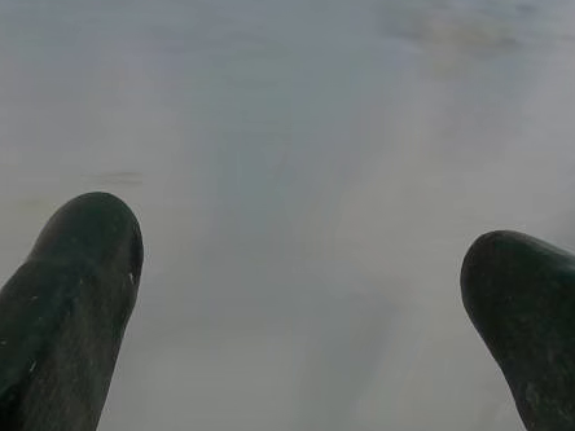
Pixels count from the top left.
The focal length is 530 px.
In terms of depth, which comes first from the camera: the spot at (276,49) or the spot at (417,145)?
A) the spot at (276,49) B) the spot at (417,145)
A)
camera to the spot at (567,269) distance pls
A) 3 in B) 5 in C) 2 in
A)
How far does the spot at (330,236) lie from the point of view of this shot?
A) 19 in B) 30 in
A)
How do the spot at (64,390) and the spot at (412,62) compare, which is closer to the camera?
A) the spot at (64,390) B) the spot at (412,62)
A)
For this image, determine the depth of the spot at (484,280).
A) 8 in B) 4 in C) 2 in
B)
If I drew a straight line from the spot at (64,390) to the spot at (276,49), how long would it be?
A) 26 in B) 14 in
B)
